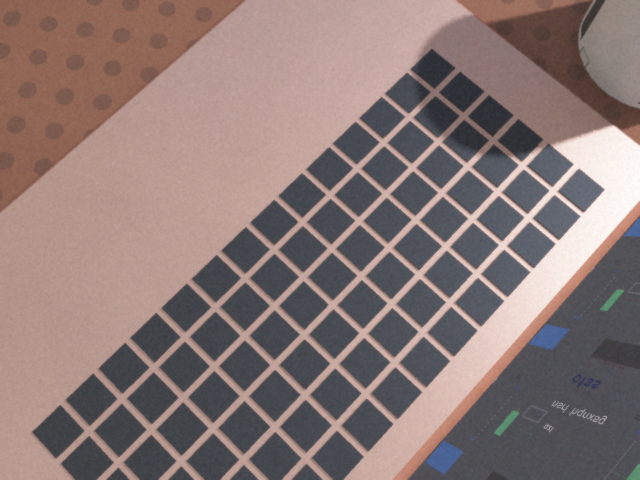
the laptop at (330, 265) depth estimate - 34.9 cm
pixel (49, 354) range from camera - 33.7 cm
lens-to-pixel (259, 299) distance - 34.4 cm
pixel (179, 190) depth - 36.1 cm
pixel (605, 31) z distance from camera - 36.2 cm
